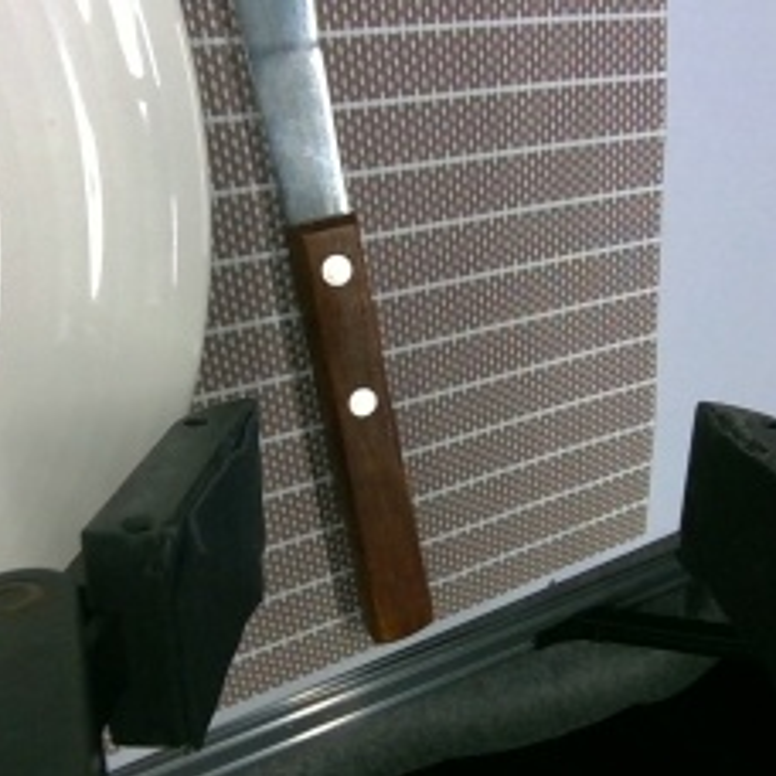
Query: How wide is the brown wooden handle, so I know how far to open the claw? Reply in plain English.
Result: Just about 0.5 inches.
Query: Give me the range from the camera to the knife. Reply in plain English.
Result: Its depth is about 6.2 inches.
